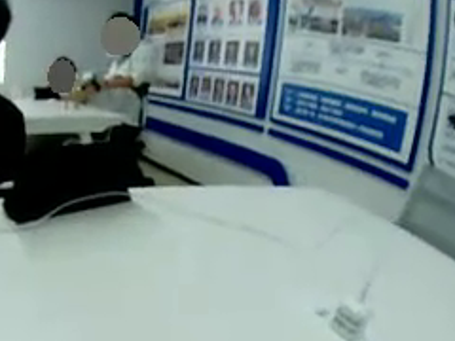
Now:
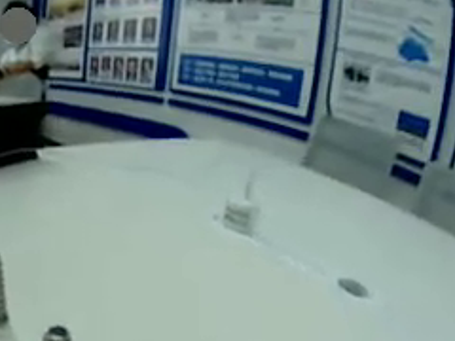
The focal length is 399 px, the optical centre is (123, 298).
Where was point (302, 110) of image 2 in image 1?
[404, 156]
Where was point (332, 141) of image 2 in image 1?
[432, 193]
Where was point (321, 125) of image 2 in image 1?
[422, 175]
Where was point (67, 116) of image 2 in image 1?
[165, 134]
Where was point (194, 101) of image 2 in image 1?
[294, 133]
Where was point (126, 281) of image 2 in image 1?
out of view
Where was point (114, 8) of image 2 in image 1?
[216, 28]
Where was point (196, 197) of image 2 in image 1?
[301, 277]
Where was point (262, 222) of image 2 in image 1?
[370, 327]
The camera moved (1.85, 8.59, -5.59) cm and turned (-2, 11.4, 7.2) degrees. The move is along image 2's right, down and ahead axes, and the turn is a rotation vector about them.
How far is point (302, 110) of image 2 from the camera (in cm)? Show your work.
Match in image 1: (404, 156)
Lens distortion: too large to triangulate
Depth by eye: about 194.0 cm
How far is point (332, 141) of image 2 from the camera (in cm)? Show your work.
Match in image 1: (432, 193)
Lens distortion: too large to triangulate
Depth by eye: about 167.1 cm
